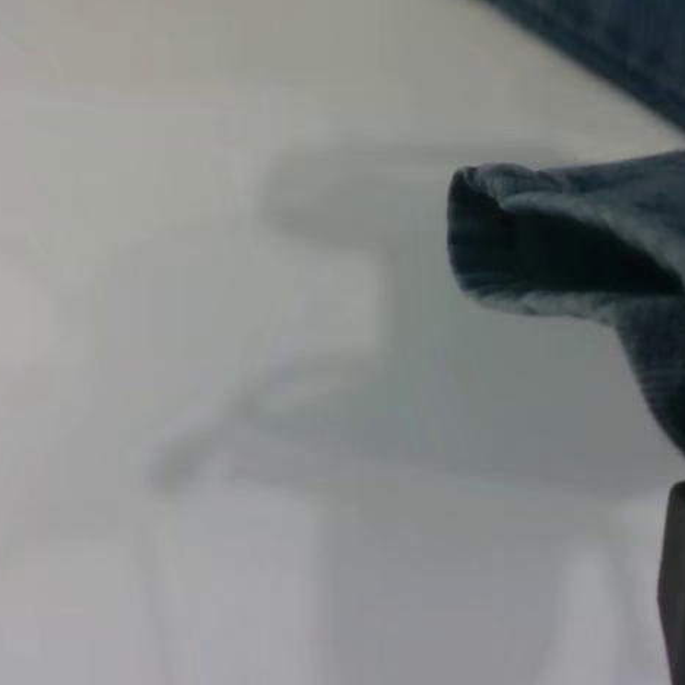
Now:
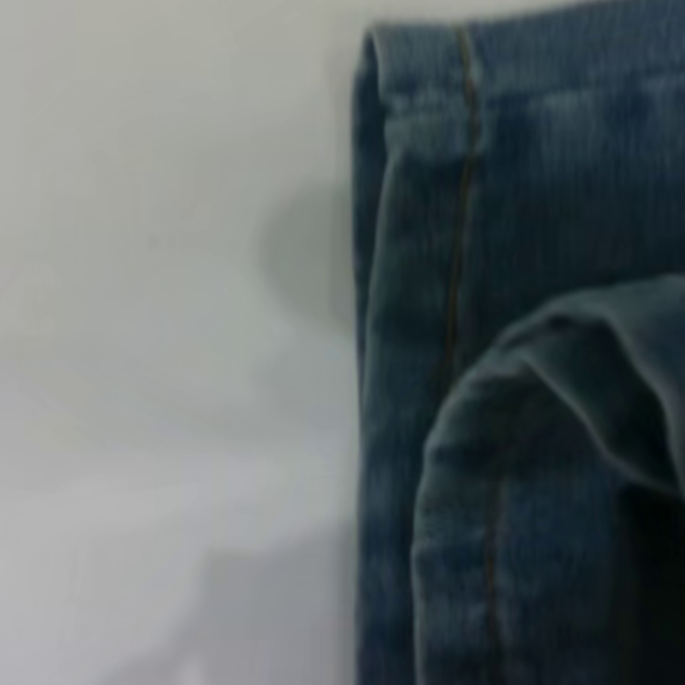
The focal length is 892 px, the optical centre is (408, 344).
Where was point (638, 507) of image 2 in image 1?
on the gripper
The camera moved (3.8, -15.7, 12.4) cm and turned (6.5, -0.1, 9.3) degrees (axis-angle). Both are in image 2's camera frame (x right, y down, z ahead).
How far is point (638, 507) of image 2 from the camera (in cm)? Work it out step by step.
Match in image 1: it moves with the camera, so can't triangulate
Depth ≈ 11.8 cm
